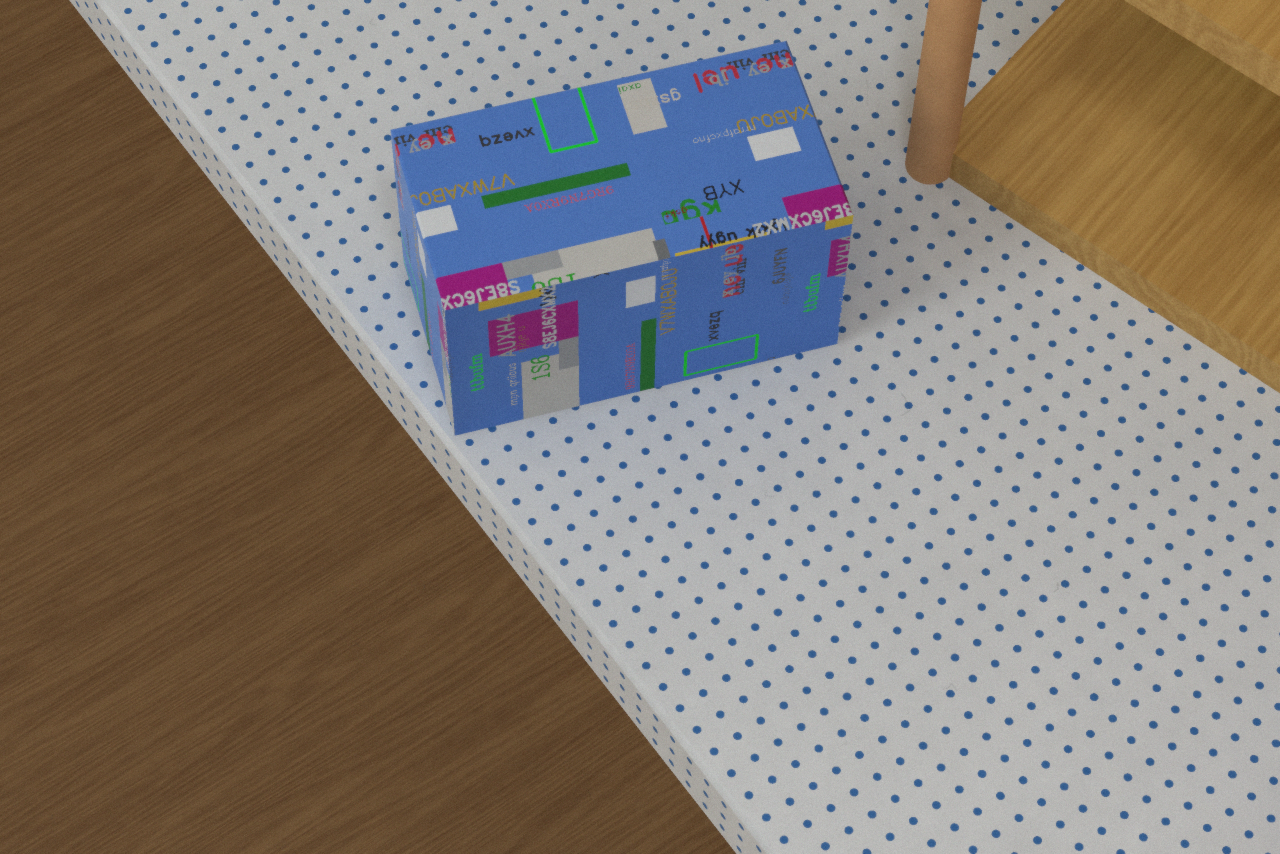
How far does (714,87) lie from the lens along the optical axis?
0.94 m

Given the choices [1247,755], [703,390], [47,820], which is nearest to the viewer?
[1247,755]

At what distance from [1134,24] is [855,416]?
0.17m

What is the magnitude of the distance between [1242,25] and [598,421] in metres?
0.23

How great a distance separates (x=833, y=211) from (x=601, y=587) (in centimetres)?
13.3

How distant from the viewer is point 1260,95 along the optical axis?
3.345ft

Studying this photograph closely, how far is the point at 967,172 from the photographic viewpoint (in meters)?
1.01

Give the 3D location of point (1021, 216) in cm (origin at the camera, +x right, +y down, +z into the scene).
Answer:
(12.3, -6.8, 100.6)

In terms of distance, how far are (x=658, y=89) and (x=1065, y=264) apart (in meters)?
0.15

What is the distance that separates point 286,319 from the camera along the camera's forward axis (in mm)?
2082

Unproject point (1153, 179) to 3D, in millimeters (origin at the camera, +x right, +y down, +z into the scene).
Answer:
(165, -80, 1003)

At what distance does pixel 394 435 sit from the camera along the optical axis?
6.687 feet

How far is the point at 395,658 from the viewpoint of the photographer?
6.422 ft

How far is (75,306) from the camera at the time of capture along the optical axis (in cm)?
208.5

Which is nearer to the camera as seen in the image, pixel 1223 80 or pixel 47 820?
pixel 1223 80

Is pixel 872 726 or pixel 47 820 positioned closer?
pixel 872 726

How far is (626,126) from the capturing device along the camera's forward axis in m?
0.94
